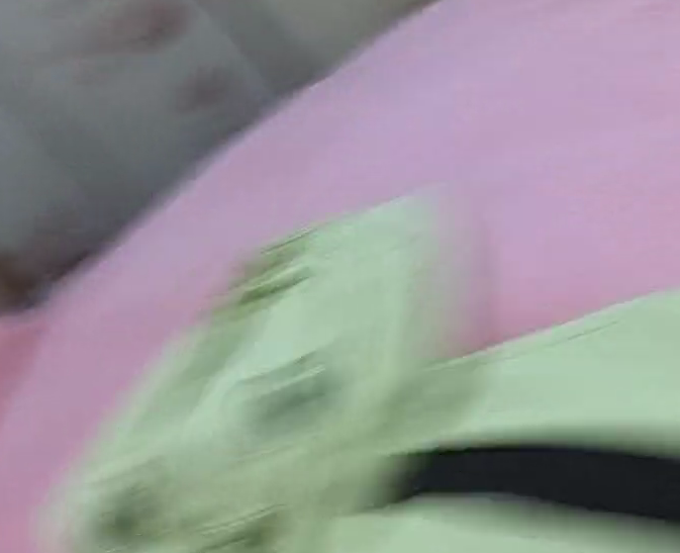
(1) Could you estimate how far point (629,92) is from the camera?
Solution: Around 326 mm
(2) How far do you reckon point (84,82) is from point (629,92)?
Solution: Around 1858 mm
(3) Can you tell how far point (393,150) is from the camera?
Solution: Around 508 mm
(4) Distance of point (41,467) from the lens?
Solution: Around 551 mm
